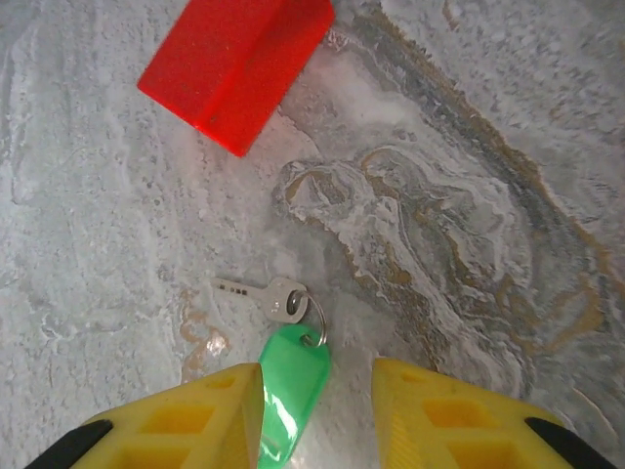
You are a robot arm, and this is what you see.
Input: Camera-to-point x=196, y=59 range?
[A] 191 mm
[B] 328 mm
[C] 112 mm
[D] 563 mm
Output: C
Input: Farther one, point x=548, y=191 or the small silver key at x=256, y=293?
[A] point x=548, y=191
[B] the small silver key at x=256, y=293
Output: B
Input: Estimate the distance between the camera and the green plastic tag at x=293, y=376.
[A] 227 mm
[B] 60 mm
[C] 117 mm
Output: C
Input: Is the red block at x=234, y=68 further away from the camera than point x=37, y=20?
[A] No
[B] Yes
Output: A
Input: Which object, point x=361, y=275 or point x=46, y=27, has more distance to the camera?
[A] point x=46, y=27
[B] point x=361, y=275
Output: A
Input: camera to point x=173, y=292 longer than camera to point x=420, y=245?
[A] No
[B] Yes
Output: B
